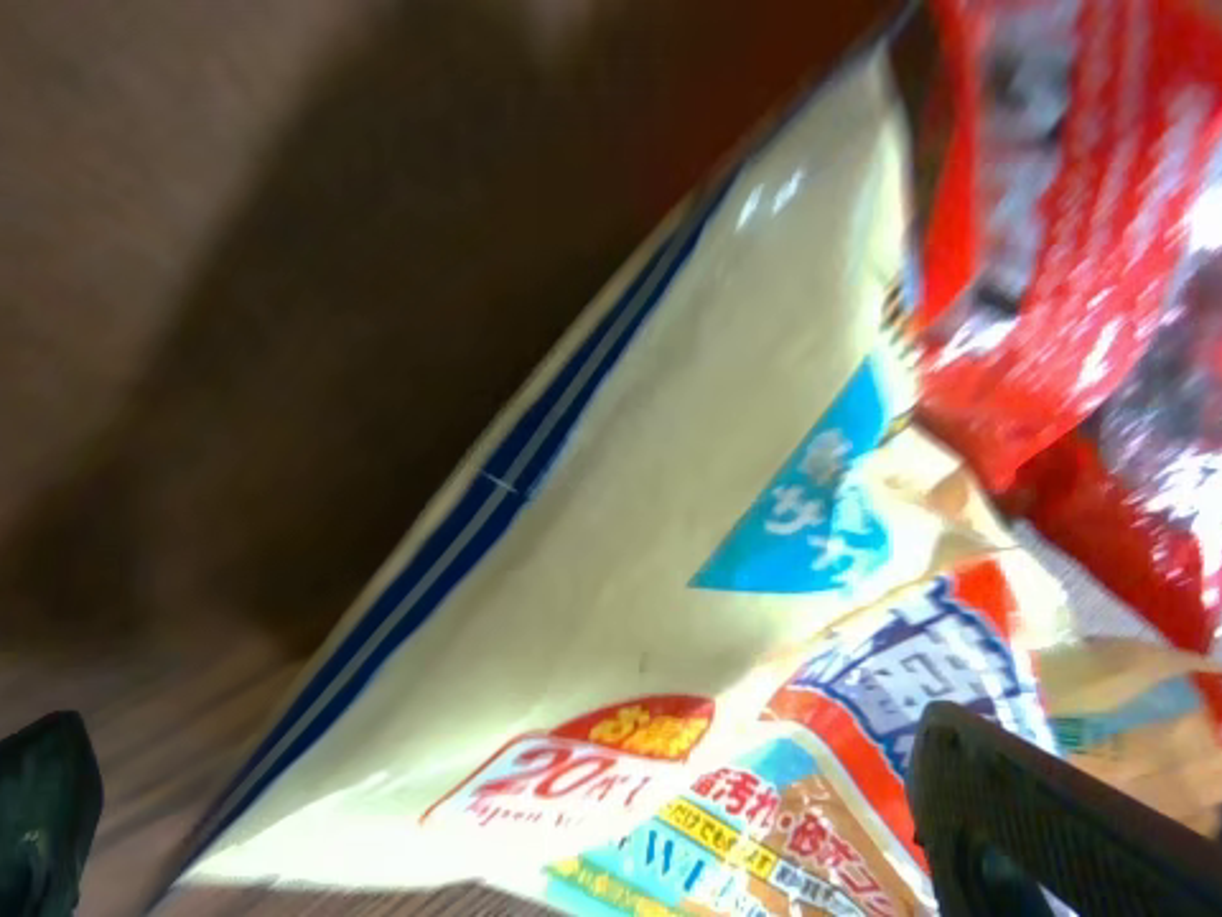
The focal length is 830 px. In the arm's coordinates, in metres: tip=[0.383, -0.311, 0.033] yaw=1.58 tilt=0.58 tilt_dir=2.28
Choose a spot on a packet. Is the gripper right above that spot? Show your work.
Packet: at (1126, 253)
Going straight down, the gripper lands at: (500, 752)
Error right in the picture ≈ 0.131 m
Error up in the picture ≈ 0.067 m
Picture right, in the arm's axes = (cos(yaw), sin(yaw)) = (cos(1.58), sin(1.58)) = (-0.009, 1.000)
Picture up, in the arm's axes = (-sin(yaw), cos(yaw)) = (-1.000, -0.009)
Move = error right × picture right + error up × picture up = 0.131 × (-0.009, 1.000) + 0.067 × (-1.000, -0.009) = (-0.068, 0.130) m
Target = tip + move = (0.383, -0.311) + (-0.068, 0.130) = (0.315, -0.181) m
Length of the move = √((-0.068)² + 0.130²) = 0.147 m
Lined up (within 0.02 m)? 0.147 ≥ 0.02, so no
